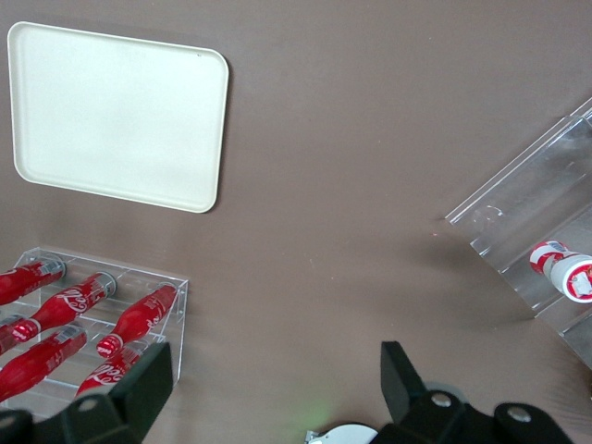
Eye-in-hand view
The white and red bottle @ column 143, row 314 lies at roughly 54.2 cm from the camera.
